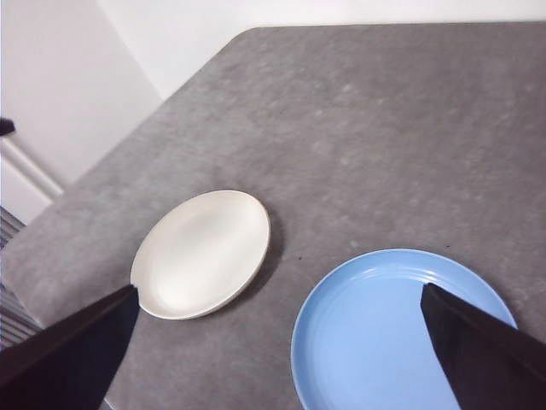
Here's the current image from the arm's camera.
How far does the camera sit from the spot at pixel 96,101? Report lengths in inches. Leave out the unit.

51.7

Which is nearer to the camera, would you say: the blue plate at 384,334 or the white plate at 203,251?

blue plate

What's the distance to the spot at pixel 121,48 from the camera position? Report lengths in inches. Leave out the unit.

52.2

Would you say the spot at pixel 72,66 is behind the spot at pixel 26,377, depth-wise, from the camera's view? Answer yes or no.

Yes.

please estimate depth for the spot at pixel 14,389
Report lengths in inches. Leave out the unit.

2.9

Which is closer to where the photo was taken from, the spot at pixel 229,154 or the spot at pixel 59,141?

spot at pixel 229,154

